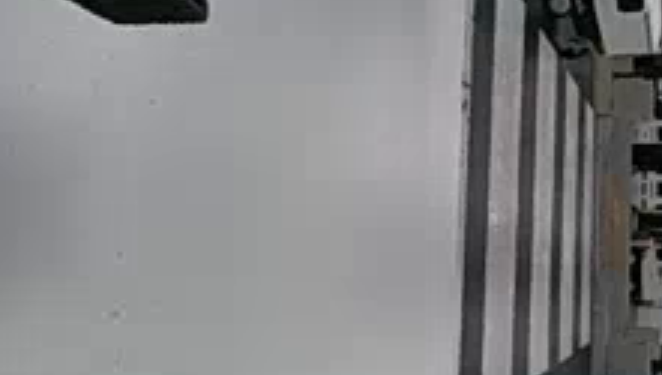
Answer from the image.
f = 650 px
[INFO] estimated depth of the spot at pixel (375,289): 18in
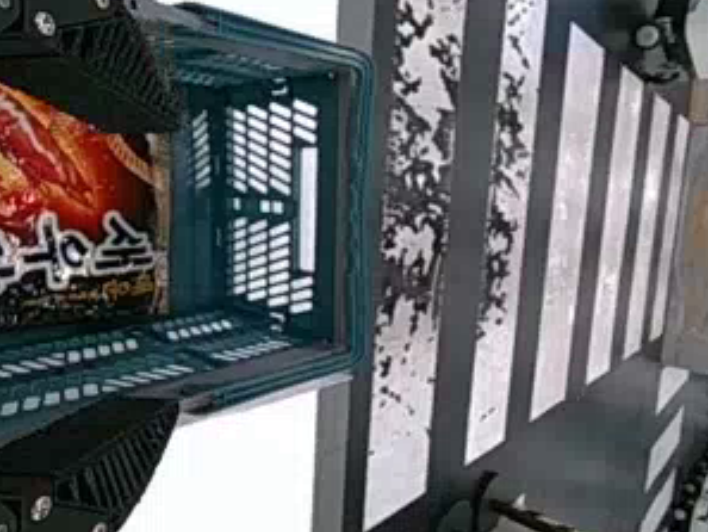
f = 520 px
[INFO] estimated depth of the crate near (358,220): 13in
